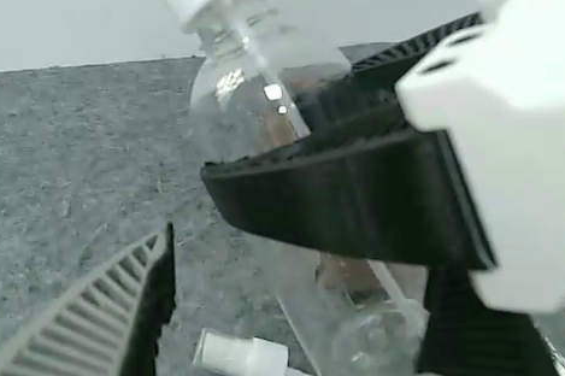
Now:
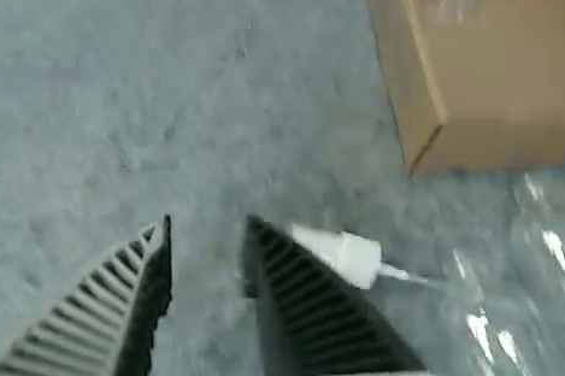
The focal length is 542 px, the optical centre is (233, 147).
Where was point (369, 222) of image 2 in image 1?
[277, 332]
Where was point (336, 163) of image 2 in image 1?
[245, 280]
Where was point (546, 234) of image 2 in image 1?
hidden
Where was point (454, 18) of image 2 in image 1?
hidden
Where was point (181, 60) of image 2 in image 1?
[102, 195]
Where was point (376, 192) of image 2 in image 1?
[282, 305]
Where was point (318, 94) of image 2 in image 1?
[228, 223]
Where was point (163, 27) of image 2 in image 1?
[87, 168]
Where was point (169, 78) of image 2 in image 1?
[90, 209]
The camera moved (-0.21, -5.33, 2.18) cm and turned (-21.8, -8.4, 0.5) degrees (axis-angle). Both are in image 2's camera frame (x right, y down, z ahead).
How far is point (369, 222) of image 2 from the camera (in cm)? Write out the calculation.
In image 1: (277, 332)
Lens distortion: small
Corrected for the turn = (277, 332) rotated by (21.8, 8.4, -0.5) degrees = (356, 120)
Parallax in y = 120 - 222 = -102 px
Pixels from centre = 120 - 147 = -27 px
Depth = (focal length × move down - pixels from centre × move ahead) / parallax = (542 × (-5.33) - (-27) × 2.18) / (-102) = (-2888.86 - (-58.86)) / (-102) = -2830 / (-102) = 27.7 cm
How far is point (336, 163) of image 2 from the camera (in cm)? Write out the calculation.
In image 1: (245, 280)
Lens distortion: small
Corrected for the turn = (245, 280) rotated by (21.8, 8.4, -0.5) degrees = (326, 70)
Parallax in y = 70 - 163 = -93 px
Pixels from centre = 70 - 147 = -77 px
Depth = (focal length × move down - pixels from centre × move ahead) / parallax = (542 × (-5.33) - (-77) × 2.18) / (-93) = (-2888.86 - (-167.86)) / (-93) = -2721 / (-93) = 29.3 cm
